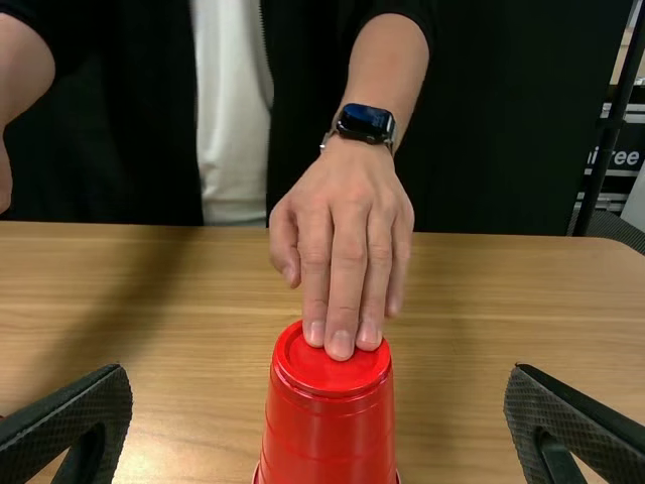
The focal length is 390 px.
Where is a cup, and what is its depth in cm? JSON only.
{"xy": [330, 408], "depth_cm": 18.2}
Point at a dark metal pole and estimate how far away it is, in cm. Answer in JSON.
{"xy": [623, 88], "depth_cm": 78.0}
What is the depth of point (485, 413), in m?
0.312
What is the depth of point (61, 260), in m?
0.532
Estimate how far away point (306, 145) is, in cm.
60.5
